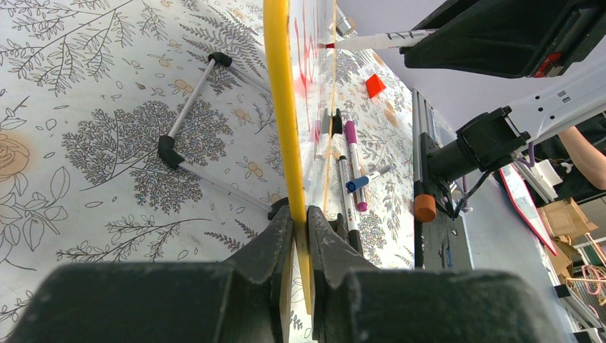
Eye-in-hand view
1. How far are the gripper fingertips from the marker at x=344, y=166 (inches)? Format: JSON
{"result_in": 8.9}
